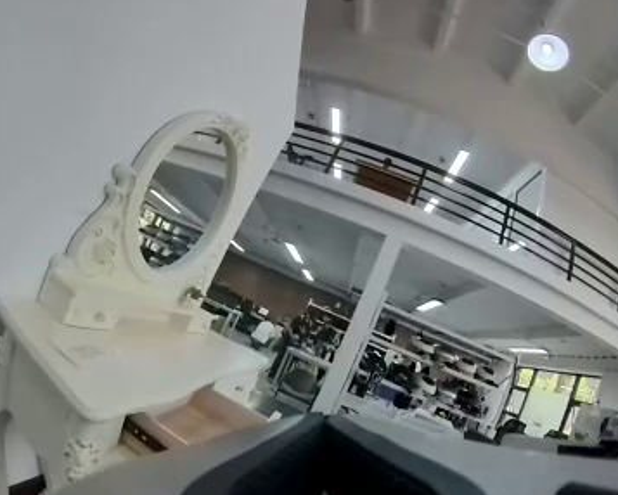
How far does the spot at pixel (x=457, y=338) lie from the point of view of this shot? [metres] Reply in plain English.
Somewhere near 2.9 meters.
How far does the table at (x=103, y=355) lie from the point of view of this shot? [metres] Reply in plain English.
Somewhere near 0.4 meters.
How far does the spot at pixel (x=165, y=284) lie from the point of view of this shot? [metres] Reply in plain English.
Somewhere near 0.9 meters.
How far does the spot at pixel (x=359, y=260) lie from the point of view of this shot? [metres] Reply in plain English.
Somewhere near 4.7 meters.
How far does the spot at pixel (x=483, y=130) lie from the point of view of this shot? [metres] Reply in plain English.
Somewhere near 3.7 meters.
